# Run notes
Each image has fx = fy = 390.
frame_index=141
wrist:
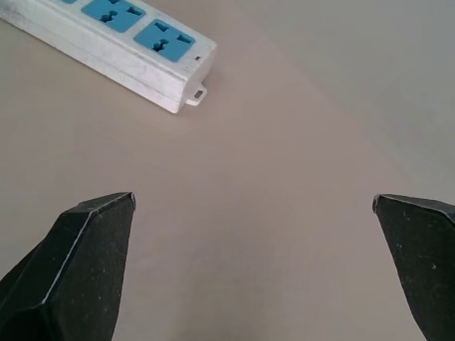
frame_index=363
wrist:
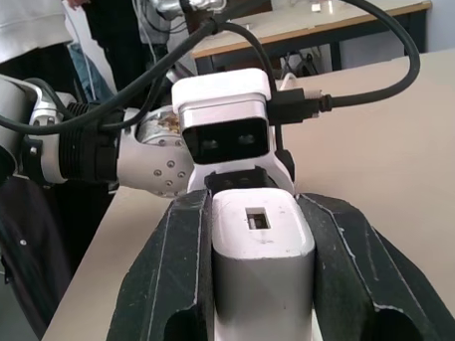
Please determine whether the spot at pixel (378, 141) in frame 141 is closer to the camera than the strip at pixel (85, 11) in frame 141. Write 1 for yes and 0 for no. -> 0
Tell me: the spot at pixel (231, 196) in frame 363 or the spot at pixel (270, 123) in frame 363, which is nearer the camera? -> The spot at pixel (231, 196) in frame 363.
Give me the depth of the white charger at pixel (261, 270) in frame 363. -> 78 mm.
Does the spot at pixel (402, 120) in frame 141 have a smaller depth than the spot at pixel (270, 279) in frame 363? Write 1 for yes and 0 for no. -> 0
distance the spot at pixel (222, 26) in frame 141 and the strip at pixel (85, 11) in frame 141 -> 140 mm.
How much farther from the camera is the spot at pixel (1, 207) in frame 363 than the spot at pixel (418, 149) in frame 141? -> 449 mm.
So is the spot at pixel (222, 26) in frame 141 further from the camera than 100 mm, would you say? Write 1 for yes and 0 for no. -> 1
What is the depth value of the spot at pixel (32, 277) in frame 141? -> 62 mm.
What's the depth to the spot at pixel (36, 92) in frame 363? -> 279 mm.
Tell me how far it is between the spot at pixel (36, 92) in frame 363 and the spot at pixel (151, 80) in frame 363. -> 121 mm.
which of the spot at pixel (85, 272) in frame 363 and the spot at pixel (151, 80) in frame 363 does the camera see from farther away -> The spot at pixel (85, 272) in frame 363.
